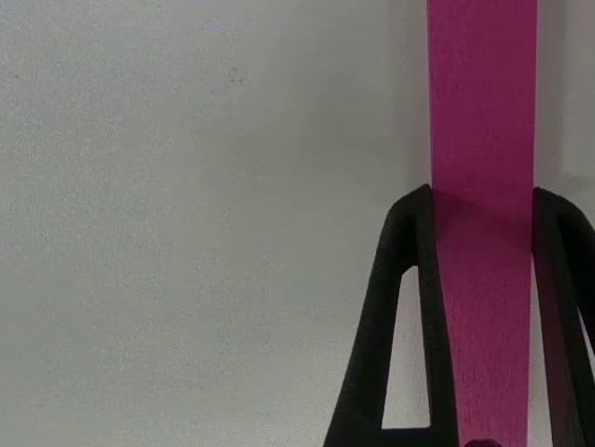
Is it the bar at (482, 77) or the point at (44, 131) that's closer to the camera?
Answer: bar at (482, 77)
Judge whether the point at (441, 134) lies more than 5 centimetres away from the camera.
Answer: yes
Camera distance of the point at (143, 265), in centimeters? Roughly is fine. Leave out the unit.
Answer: 14
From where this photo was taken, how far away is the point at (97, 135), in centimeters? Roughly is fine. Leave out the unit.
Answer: 13
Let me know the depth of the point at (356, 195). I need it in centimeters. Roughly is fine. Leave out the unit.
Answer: 13
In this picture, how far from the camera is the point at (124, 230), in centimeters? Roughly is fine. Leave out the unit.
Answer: 14
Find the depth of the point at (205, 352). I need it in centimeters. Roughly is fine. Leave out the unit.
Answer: 14
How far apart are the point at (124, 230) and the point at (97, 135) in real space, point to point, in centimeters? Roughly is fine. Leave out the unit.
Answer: 2
